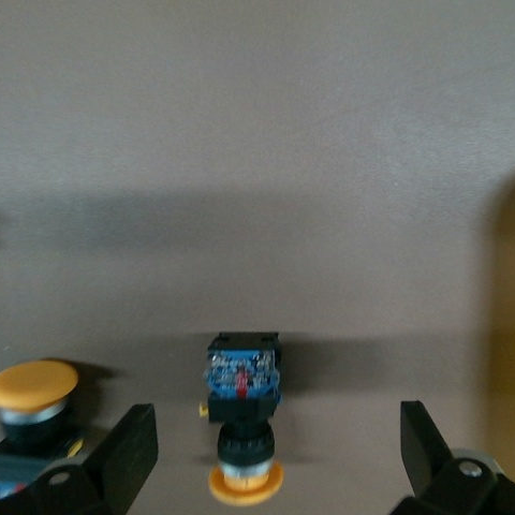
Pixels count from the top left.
- Would shoving the yellow button located at (28, 386) rightward bring it closer to the middle of the picture?
- Yes.
- Suppose the yellow button located at (28, 386) gets bumped leftward in the photo. Does that move it toward the centre?
- No.
